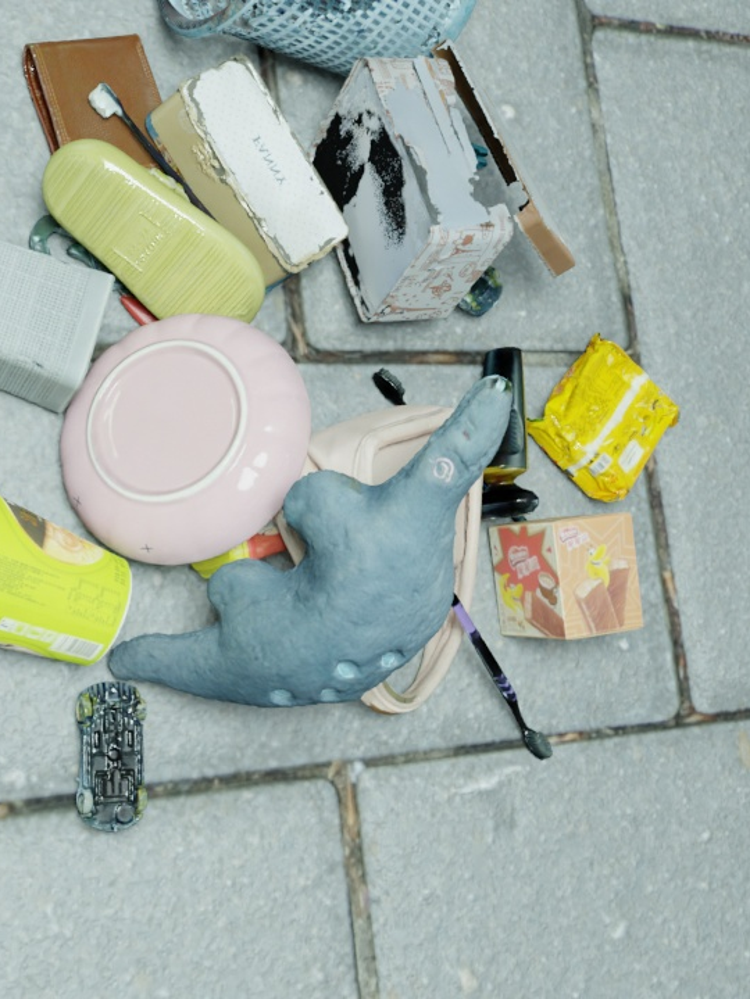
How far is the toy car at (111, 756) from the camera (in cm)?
91.0
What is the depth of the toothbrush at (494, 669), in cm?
101.7
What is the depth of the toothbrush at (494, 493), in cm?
107.3
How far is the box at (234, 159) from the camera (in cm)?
100.3
